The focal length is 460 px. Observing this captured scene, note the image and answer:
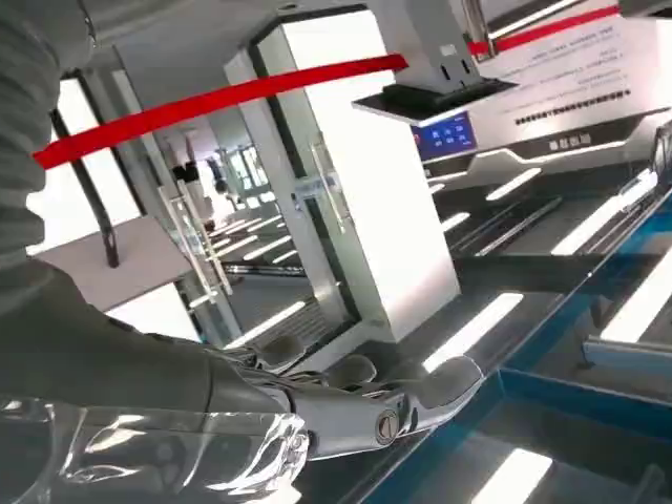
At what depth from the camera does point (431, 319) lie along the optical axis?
380.8cm

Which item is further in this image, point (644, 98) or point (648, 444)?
point (644, 98)

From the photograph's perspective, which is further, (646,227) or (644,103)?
(644,103)

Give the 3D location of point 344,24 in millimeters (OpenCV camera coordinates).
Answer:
(77, -1886, 3758)

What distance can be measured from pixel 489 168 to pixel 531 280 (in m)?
3.015

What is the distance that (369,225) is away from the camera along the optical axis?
11.800ft

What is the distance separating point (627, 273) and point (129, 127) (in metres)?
3.570

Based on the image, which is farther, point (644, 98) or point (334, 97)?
point (644, 98)

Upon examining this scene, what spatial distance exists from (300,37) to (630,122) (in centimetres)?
467.0

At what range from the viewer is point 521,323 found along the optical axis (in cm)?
312.9

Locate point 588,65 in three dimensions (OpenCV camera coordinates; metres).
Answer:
(3.341, -2.469, 5.833)

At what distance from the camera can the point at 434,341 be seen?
350.9 cm

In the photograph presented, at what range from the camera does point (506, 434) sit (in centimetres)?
241.1

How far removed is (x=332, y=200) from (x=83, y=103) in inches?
70.89

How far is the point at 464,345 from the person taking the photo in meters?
3.049

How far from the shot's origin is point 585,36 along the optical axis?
5727 mm

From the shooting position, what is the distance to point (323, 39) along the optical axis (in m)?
3.665

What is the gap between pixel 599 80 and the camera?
19.068ft

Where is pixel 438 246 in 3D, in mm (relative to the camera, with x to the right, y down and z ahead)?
(902, -51, 3959)

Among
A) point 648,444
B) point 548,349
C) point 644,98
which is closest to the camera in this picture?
point 648,444

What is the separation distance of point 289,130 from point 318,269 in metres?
1.267

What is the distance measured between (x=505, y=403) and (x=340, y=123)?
2.304 m

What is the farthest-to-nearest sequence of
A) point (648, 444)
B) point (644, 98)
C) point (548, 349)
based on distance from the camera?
point (644, 98), point (548, 349), point (648, 444)
